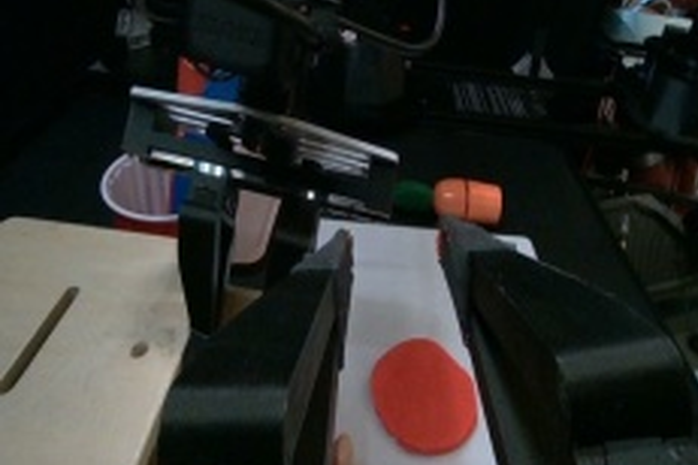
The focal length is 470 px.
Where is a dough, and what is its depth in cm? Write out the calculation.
Location: (421, 397)
Edge pixels: (389, 434), (460, 364)
Span in pixels = √((460 − 389)² + (434 − 364)²) = 100 px
Physical span ≈ 7.6 cm
Distance = focal length × physical span ÷ span in pixels = 470 × 7.6 ÷ 100 = 35.7 cm
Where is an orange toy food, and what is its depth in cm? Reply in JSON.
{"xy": [457, 197], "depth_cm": 53.1}
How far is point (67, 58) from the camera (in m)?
0.685
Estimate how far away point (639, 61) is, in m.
0.891
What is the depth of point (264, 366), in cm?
7.8
